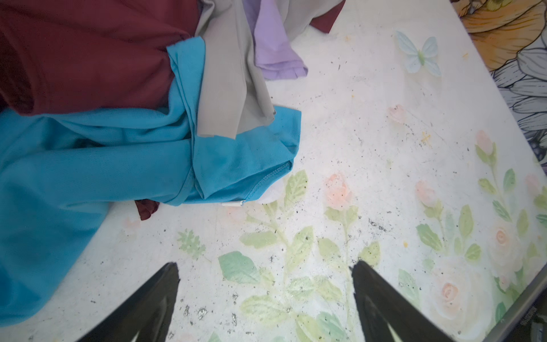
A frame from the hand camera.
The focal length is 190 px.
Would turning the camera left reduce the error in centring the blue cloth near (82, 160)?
Yes.
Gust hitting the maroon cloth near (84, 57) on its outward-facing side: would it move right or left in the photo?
Right.
